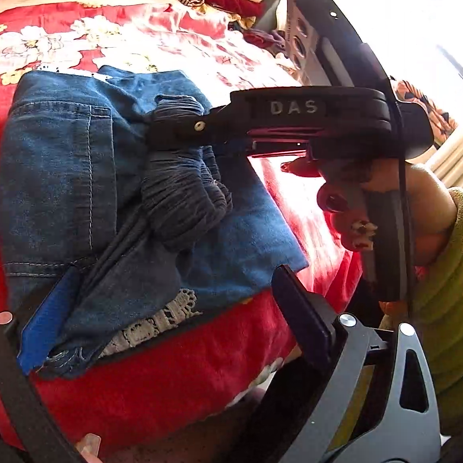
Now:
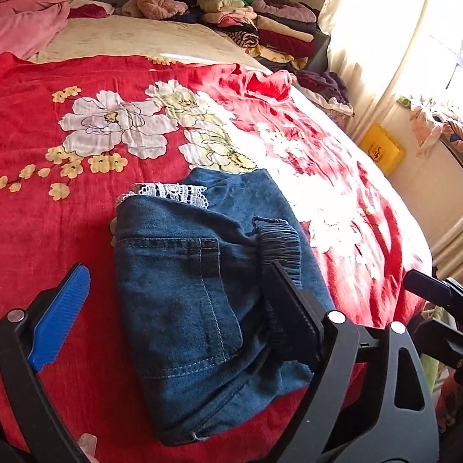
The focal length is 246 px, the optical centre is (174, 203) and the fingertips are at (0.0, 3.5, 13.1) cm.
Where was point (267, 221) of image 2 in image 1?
[170, 99]
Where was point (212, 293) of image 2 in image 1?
[95, 159]
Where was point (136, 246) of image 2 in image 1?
[19, 114]
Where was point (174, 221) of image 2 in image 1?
[65, 87]
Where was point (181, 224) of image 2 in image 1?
[73, 91]
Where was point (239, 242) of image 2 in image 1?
[135, 119]
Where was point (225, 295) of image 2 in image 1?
[110, 164]
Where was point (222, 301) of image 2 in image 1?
[104, 168]
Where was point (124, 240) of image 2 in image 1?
[11, 113]
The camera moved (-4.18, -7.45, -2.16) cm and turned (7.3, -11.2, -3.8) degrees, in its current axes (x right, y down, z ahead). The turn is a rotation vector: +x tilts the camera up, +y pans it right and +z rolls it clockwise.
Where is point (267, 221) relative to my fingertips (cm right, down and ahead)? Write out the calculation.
Match in image 1: (170, 99)
Lens distortion: too large to triangulate
Depth by eye: about 19.9 cm
Right of the camera: about 7.9 cm
Down from the camera: about 1.5 cm
Offset = (right, down, depth) - fingertips = (7.9, 1.5, 19.9) - (0.0, 3.5, 13.1) = (7.9, -2.0, 6.8) cm
Between the fingers? no
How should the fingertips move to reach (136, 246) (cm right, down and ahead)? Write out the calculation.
Match in image 1: (19, 114)
Lens distortion: too large to triangulate
Depth by eye: about 17.4 cm
Right of the camera = (x - centre x) * depth / focal length = (136 - 174) * 17.4 / 246 = -2.7 cm
Down from the camera = (y - centre y) * depth / focal length = (246 - 203) * 17.4 / 246 = 3.0 cm
Offset = (right, down, depth) - fingertips = (-2.7, 3.0, 17.4) - (0.0, 3.5, 13.1) = (-2.7, -0.5, 4.3) cm
Between the fingers? no
